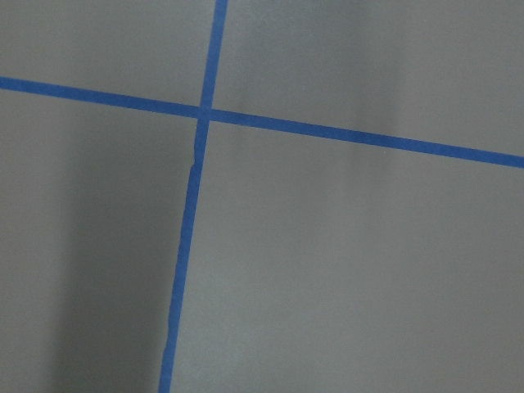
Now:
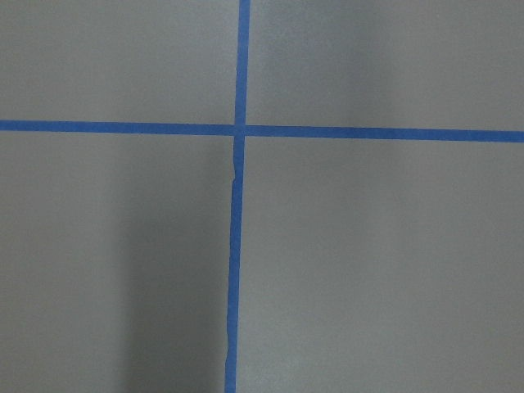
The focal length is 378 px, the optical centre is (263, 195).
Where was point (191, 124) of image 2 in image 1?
[152, 99]
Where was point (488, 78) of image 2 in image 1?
[464, 93]
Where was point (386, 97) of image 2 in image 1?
[361, 99]
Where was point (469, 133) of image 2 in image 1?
[438, 147]
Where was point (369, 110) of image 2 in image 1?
[342, 110]
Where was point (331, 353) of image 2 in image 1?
[272, 352]
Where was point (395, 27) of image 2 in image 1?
[381, 26]
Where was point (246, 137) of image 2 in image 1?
[211, 122]
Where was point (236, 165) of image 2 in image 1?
[196, 150]
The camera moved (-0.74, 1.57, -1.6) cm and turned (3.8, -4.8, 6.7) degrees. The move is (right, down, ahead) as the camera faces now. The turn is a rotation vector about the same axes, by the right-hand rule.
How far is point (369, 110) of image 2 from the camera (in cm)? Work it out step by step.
Match in image 1: (342, 110)
Lens distortion: small
Without the rotation = (342, 110) rotated by (-3.8, 4.8, -6.7) degrees = (365, 124)
Shift in y = 124 - 110 = 14 px
Pixels from centre = 124 - 195 = -71 px
Depth = (focal length · move down - pixels from centre · move ahead) / shift = (378 · 1.57 - (-71) · (-1.6)) / 14 = (593.46 - 113.6) / 14 = 479.86 / 14 = 34.3 cm
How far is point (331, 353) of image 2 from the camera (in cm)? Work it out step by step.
Match in image 1: (272, 352)
Lens distortion: small
Without the rotation = (272, 352) rotated by (-3.8, 4.8, -6.7) degrees = (325, 379)
Shift in y = 379 - 353 = 26 px
Pixels from centre = 379 - 195 = 184 px
Depth = (focal length · move down - pixels from centre · move ahead) / shift = (378 · 1.57 - 184 · (-1.6)) / 26 = (593.46 - (-294.4)) / 26 = 887.86 / 26 = 34.1 cm
